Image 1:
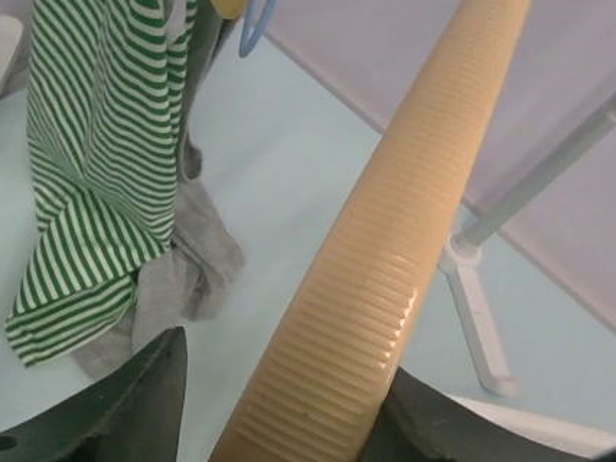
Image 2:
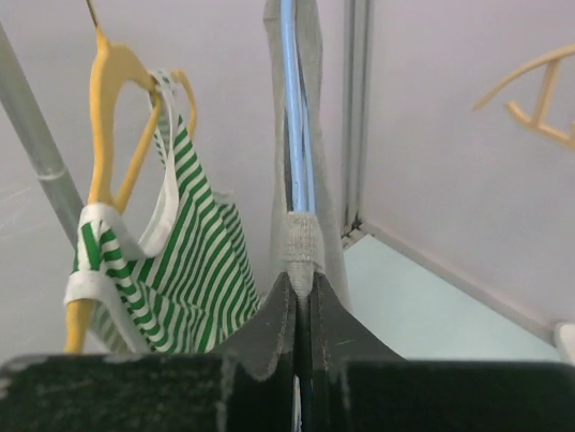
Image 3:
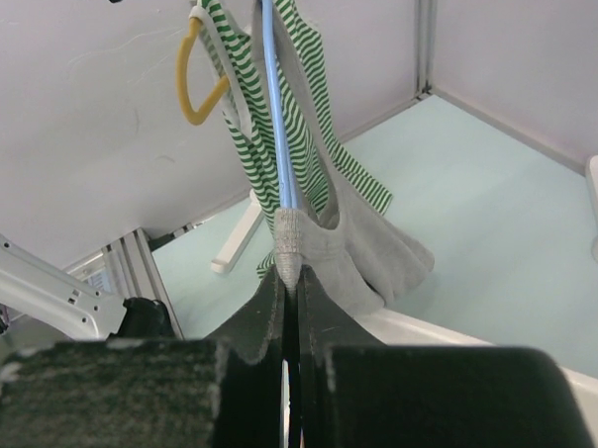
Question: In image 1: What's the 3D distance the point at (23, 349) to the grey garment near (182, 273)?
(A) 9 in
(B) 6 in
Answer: B

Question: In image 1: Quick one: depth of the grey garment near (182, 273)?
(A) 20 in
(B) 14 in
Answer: A

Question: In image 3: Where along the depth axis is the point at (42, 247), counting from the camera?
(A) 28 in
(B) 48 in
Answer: A

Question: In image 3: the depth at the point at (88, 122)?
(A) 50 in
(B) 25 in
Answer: B

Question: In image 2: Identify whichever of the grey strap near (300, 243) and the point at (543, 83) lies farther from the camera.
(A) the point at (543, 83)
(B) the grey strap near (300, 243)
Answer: A

